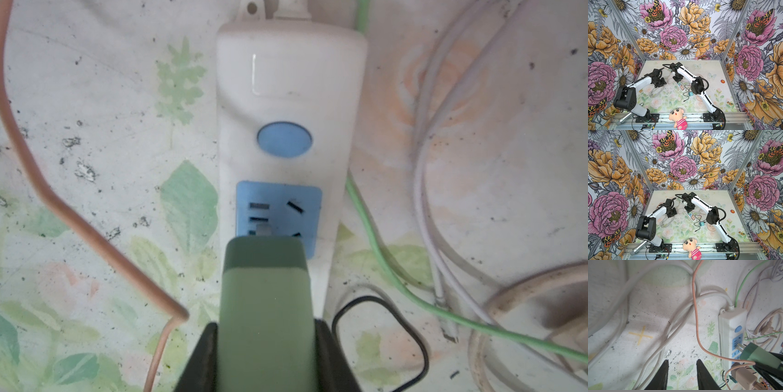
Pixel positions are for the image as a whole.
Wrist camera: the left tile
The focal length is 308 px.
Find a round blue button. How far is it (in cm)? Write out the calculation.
Position in the image: (285, 140)
Opposite edges: (256, 139), (312, 139)
Apparent span = 312 - 256 = 56 px
Physical span ≈ 2.0 cm
Depth = focal length × physical span / apparent span = 308 × 2.0 / 56 = 11.0 cm
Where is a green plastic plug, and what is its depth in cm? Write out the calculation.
Position in the image: (266, 300)
Opposite edges: (219, 327), (315, 327)
Apparent span = 315 - 219 = 96 px
Physical span ≈ 2.5 cm
Depth = focal length × physical span / apparent span = 308 × 2.5 / 96 = 8.0 cm
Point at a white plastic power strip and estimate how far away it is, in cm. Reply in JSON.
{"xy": [287, 85], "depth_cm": 10.5}
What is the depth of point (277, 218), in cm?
12.6
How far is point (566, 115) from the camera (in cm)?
13.1
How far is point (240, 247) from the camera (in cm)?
9.8
